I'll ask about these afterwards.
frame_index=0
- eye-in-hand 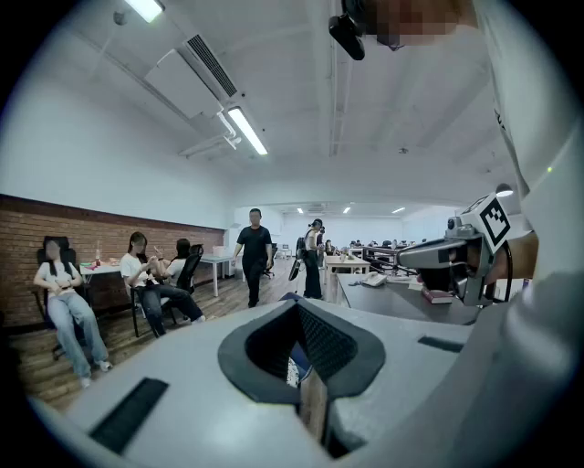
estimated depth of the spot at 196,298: 2.2 meters
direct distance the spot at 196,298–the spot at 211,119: 3.4 meters
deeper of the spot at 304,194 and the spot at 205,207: the spot at 304,194
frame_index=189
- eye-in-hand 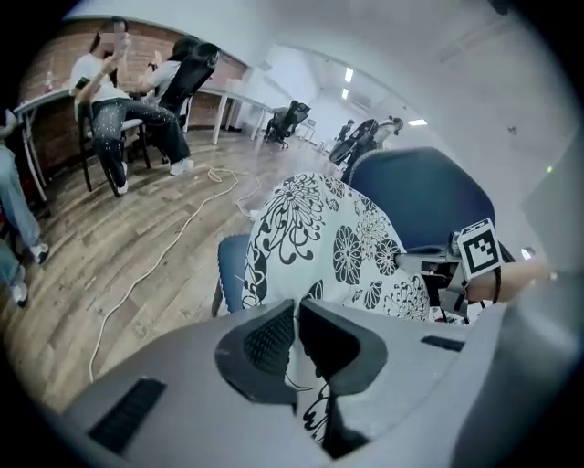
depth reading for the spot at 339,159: 1.9 meters
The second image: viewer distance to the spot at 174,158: 0.8 meters
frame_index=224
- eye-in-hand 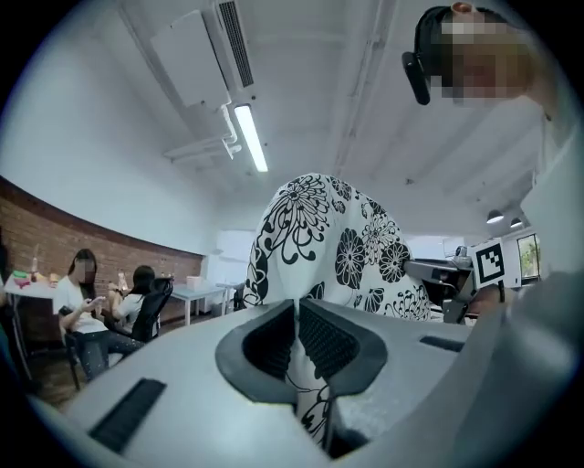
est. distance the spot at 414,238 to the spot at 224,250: 4.6 meters
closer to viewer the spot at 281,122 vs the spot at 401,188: the spot at 281,122
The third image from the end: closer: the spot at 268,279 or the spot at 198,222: the spot at 198,222
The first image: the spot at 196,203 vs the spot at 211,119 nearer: the spot at 211,119
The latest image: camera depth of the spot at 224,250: 3.0 meters
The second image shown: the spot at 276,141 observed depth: 3.2 meters
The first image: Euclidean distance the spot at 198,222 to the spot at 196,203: 0.4 meters
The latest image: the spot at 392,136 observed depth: 2.1 meters
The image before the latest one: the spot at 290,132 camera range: 2.8 meters
